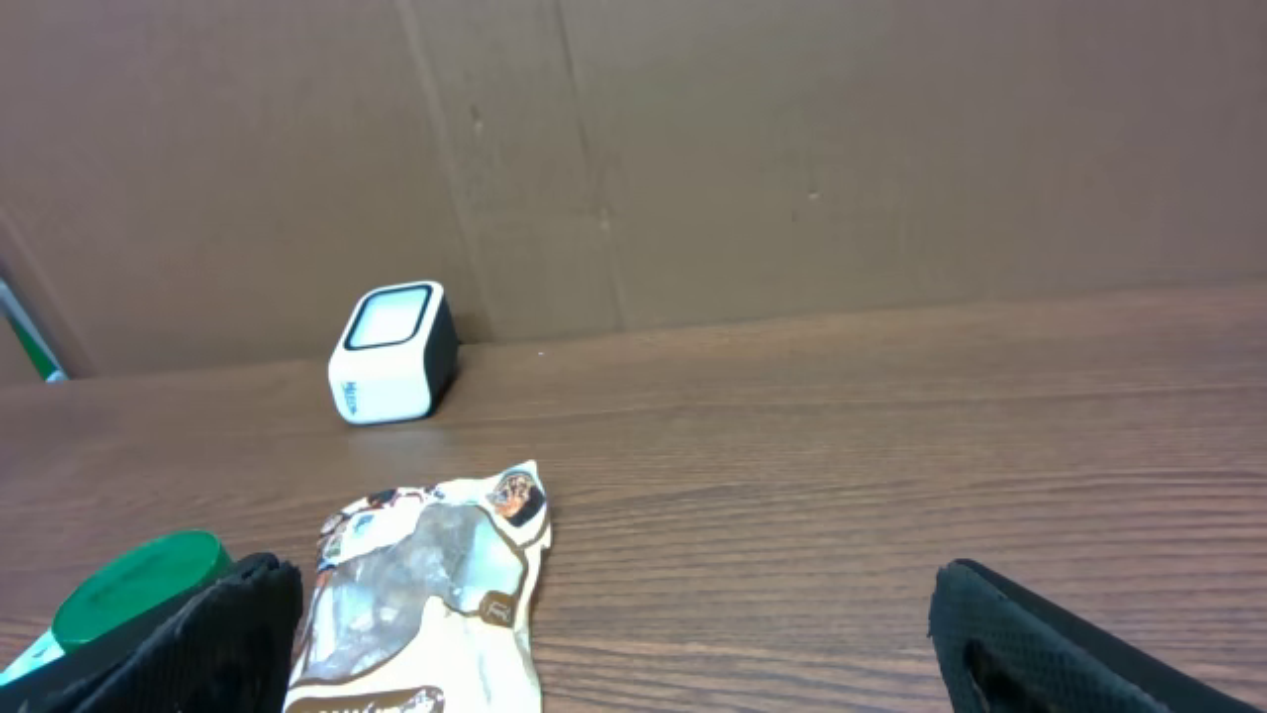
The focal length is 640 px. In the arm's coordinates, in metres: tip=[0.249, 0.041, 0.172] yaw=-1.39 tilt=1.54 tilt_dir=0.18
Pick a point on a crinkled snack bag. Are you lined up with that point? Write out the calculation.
Crinkled snack bag: at (428, 571)
Spot straight below the gripper: below the picture
Gap right in the picture ≈ -0.137 m
Gap up in the picture ≈ 0.186 m
Picture right, in the arm's axes = (cos(yaw), sin(yaw)) = (cos(-1.39), sin(-1.39)) = (0.180, -0.984)
Picture up, in the arm's axes = (-sin(yaw), cos(yaw)) = (0.984, 0.180)
Move = gap right × picture right + gap up × picture up = -0.137 × (0.180, -0.984) + 0.186 × (0.984, 0.180) = (0.158, 0.168) m
Target = tip + move = (0.249, 0.041) + (0.158, 0.168) = (0.407, 0.209) m
Length of the move = √(0.158² + 0.168²) = 0.231 m
Lined up (within 0.02 m)? 0.231 ≥ 0.02, so no
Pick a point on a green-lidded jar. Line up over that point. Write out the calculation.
Green-lidded jar: at (179, 561)
Spot straight below the gripper: below the picture
Gap right in the picture ≈ -0.229 m
Gap up in the picture ≈ 0.151 m
Picture right, in the arm's axes = (cos(yaw), sin(yaw)) = (cos(-1.39), sin(-1.39)) = (0.180, -0.984)
Picture up, in the arm's axes = (-sin(yaw), cos(yaw)) = (0.984, 0.180)
Move = gap right × picture right + gap up × picture up = -0.229 × (0.180, -0.984) + 0.151 × (0.984, 0.180) = (0.107, 0.253) m
Target = tip + move = (0.249, 0.041) + (0.107, 0.253) = (0.356, 0.294) m
Length of the move = √(0.107² + 0.253²) = 0.275 m
Already lined up (within 0.02 m)? 0.275 ≥ 0.02, so no
